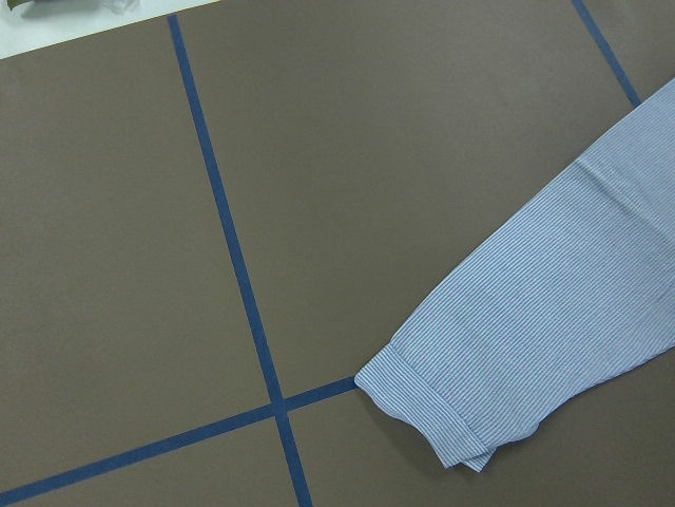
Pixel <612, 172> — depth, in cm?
43.9 cm.
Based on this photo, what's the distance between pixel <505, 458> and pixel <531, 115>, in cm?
30.3 cm.
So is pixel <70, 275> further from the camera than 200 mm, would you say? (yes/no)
Yes.
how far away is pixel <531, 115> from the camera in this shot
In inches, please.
18.1 in.
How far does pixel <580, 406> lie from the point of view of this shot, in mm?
383 mm.
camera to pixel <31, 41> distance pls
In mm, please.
596 mm.
